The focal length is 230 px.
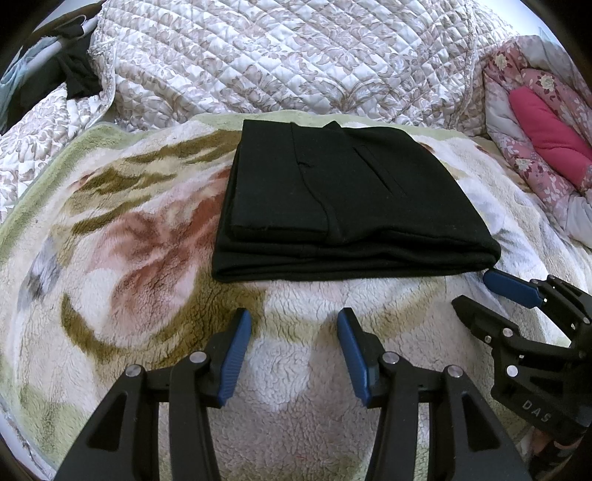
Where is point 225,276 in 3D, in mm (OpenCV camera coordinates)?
(-38, 13, 127)

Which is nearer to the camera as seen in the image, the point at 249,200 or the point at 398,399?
the point at 398,399

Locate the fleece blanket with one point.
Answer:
[122,236]

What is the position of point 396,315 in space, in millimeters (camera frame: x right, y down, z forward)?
(60, 35, 117)

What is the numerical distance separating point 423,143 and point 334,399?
0.371 meters

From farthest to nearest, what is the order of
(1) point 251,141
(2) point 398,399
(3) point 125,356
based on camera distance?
(1) point 251,141
(3) point 125,356
(2) point 398,399

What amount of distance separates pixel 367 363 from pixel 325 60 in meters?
0.446

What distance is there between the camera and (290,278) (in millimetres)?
131

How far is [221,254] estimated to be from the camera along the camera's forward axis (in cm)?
12.3

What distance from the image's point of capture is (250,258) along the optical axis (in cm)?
12.2

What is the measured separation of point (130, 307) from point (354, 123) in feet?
1.166

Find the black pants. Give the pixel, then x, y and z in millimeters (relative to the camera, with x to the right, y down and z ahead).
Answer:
(344, 207), at (31, -28, 131)

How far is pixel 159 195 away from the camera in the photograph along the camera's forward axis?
0.202 metres

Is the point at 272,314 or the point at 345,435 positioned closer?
the point at 345,435

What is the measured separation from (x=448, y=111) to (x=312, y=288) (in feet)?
1.727

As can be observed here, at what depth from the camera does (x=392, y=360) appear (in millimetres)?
71

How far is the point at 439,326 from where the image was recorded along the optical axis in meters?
0.111

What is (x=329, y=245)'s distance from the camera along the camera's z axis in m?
0.121

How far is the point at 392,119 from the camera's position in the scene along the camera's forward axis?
0.371m
